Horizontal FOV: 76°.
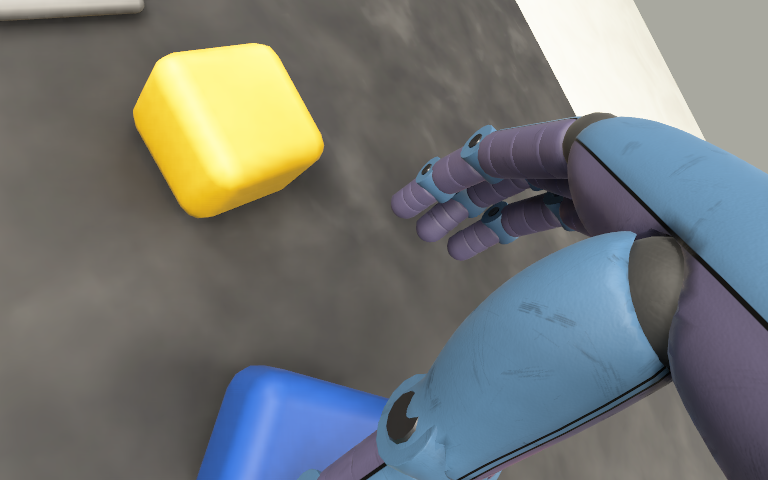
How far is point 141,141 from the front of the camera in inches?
7.53

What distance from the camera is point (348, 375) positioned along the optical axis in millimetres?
216

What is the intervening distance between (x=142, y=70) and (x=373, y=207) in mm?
120

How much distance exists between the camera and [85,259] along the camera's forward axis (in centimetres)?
16.7

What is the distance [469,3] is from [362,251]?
25.5cm

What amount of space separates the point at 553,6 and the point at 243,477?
293.9cm

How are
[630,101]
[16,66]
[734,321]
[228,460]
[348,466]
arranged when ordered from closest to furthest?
[734,321]
[348,466]
[228,460]
[16,66]
[630,101]

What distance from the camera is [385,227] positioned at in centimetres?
25.8

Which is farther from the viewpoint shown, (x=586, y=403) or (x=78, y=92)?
(x=78, y=92)

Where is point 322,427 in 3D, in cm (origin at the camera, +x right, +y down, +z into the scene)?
(-1.9, 5.9, 15.5)

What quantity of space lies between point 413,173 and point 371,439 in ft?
0.631

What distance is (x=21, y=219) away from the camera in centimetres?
15.9

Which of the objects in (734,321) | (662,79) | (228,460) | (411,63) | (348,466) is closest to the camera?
(734,321)

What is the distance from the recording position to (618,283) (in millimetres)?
80

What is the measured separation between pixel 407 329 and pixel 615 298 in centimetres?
17.2

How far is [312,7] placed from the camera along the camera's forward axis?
276mm

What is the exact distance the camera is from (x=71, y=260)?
0.538ft

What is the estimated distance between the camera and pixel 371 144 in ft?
0.889

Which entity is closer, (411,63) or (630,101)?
(411,63)

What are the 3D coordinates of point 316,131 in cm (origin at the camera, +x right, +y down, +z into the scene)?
(-2.6, -4.2, 19.1)

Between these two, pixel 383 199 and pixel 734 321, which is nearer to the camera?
pixel 734 321

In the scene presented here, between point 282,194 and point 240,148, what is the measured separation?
59 mm

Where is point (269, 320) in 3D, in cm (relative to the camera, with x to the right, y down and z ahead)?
(-4.7, 3.3, 20.1)
